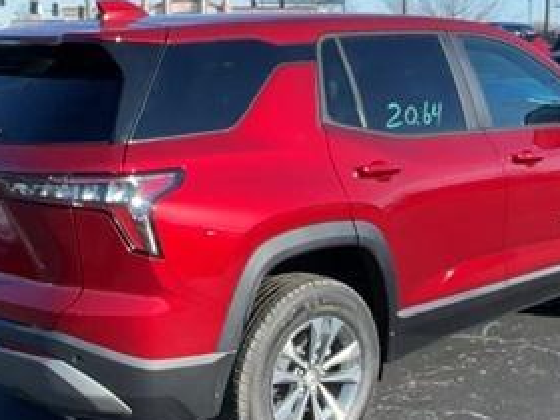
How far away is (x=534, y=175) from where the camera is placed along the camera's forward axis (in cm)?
466

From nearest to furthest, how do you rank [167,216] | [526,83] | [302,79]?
[167,216] → [302,79] → [526,83]

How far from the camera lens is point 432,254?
4.16 meters

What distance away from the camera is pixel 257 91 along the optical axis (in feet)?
12.0

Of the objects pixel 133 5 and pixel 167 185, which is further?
pixel 133 5

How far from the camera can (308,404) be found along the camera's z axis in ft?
12.4

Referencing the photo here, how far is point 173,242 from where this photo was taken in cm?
324

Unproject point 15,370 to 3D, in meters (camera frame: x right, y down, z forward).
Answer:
(-0.92, 0.56, 3.37)

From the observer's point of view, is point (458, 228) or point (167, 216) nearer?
point (167, 216)

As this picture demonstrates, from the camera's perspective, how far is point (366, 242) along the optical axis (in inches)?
151

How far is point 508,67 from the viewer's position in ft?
15.8

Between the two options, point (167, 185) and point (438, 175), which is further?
point (438, 175)

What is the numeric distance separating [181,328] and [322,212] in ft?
2.45

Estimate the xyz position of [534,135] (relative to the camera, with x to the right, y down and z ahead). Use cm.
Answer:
(128, -37, 473)

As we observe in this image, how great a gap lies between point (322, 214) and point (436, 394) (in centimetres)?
138

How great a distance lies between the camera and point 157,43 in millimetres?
3432

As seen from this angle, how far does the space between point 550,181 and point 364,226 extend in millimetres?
1398

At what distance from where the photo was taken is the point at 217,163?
134 inches

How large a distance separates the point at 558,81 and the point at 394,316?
186 cm

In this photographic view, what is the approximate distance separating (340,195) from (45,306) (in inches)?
47.1

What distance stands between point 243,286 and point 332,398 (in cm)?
73

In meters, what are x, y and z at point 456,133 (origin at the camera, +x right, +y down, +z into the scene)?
(0.81, -0.35, 4.35)

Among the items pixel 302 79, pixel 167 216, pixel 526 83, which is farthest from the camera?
pixel 526 83
